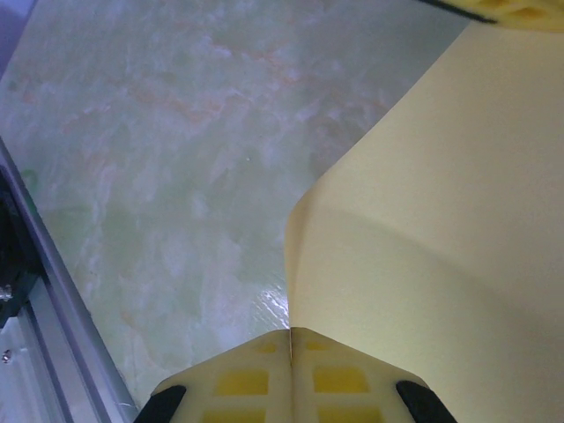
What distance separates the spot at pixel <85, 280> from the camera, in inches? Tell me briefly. The spot at pixel <85, 280> lies at roughly 9.4 inches from the camera.
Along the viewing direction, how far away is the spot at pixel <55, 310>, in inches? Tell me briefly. The spot at pixel <55, 310> has a depth from the camera of 10.0 inches.
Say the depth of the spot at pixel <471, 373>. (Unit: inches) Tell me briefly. The distance between the lens and the spot at pixel <471, 373> is 4.3 inches.
